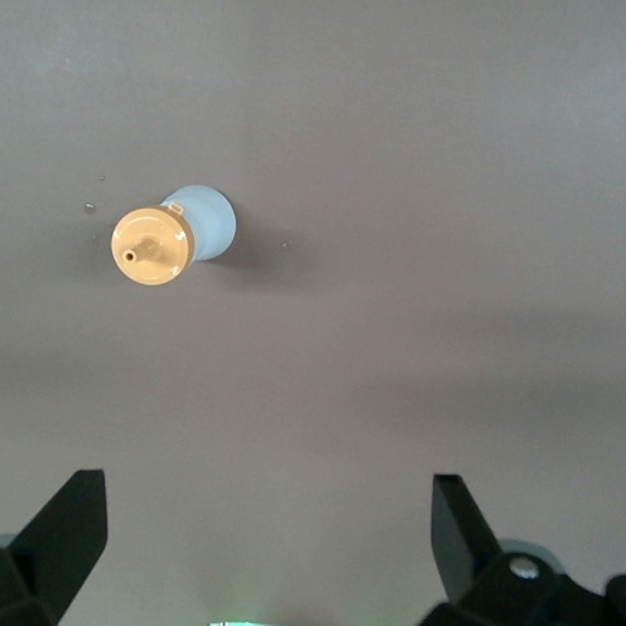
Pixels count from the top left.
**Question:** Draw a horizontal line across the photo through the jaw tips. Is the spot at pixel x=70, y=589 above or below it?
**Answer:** Below

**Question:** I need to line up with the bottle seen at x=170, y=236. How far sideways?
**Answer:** Left by 81mm

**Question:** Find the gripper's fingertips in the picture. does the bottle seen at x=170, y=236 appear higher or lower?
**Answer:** Higher

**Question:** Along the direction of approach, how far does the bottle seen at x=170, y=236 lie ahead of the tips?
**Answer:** 220mm

